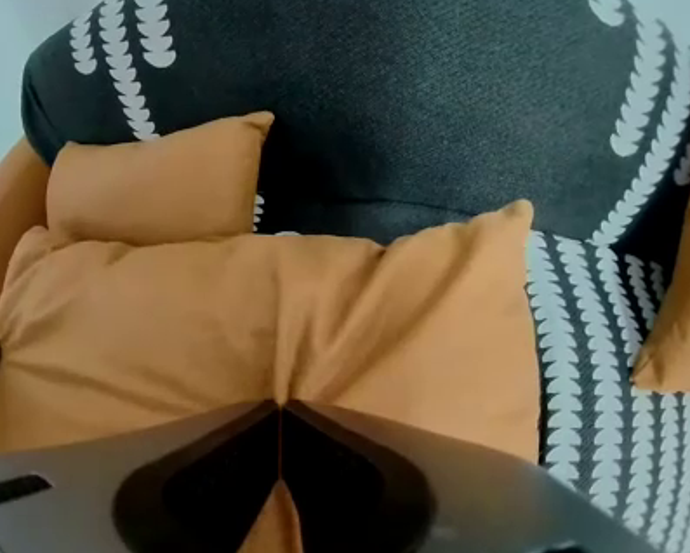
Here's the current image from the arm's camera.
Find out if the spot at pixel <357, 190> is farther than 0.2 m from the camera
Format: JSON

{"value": true}

